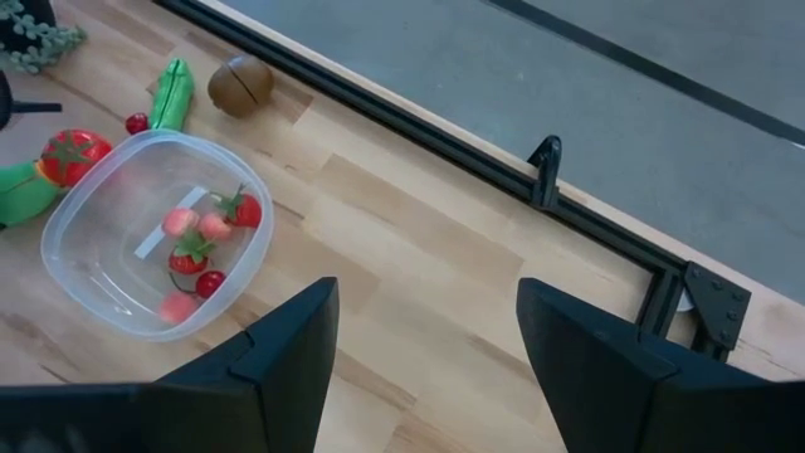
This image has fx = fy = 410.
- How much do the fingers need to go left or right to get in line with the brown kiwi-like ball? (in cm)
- Left by 16.7cm
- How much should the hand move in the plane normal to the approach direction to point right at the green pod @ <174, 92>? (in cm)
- Left by 24.1cm; up by 3.9cm
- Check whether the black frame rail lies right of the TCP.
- Yes
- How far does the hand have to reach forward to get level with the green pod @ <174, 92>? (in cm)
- 33.6cm
